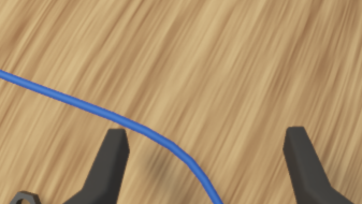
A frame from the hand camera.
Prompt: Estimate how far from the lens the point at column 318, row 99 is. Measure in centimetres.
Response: 14.7

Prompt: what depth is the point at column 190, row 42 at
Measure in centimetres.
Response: 14.7

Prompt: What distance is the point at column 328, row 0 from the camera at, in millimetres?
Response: 156

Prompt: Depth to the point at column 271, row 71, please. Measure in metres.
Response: 0.147

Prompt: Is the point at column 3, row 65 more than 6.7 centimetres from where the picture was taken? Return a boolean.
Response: True

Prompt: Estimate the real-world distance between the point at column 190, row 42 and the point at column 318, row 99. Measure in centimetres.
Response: 6.8

